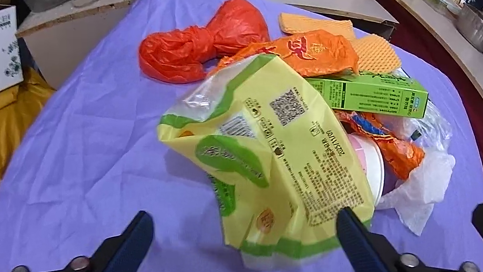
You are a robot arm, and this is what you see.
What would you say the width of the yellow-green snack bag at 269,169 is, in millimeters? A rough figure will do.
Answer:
107 millimetres
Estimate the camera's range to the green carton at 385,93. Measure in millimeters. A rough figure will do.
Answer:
193 millimetres
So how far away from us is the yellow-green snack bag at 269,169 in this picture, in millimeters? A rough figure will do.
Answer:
140 millimetres
